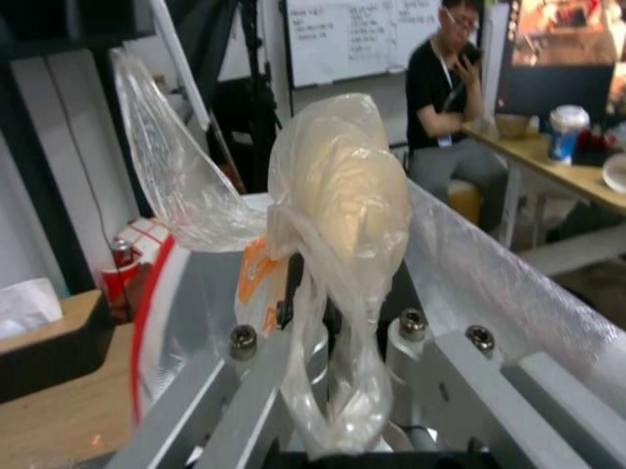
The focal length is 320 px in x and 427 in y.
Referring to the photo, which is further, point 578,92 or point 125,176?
point 125,176

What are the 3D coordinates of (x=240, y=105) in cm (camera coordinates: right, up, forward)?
(-56.3, 73.6, 240.5)

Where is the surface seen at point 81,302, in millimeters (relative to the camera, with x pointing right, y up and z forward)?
(-448, -99, 605)

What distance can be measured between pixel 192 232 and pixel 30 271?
0.819m

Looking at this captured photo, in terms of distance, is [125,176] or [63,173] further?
[125,176]

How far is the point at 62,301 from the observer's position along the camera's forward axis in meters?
0.612

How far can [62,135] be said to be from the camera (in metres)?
0.874

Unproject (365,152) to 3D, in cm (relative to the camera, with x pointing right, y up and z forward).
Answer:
(1.9, 2.3, 11.7)

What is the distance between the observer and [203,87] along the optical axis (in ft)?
3.411

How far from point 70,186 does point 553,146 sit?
1.489 metres

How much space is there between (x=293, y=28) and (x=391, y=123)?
1.109 m

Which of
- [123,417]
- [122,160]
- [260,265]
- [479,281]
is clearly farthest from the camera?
[122,160]

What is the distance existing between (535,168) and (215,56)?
1113 mm

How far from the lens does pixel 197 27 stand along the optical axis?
1004mm

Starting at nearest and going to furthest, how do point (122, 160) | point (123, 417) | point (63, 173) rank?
point (123, 417)
point (63, 173)
point (122, 160)

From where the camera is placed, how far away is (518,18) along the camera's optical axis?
91.2 centimetres

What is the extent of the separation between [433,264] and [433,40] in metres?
1.803

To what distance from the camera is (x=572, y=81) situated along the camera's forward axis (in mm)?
958

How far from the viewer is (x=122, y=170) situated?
1.174 meters

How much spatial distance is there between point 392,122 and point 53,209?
8.611 feet

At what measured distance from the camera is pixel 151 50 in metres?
2.175

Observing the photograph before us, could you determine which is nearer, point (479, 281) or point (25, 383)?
point (479, 281)

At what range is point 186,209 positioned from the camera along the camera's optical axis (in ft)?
0.531
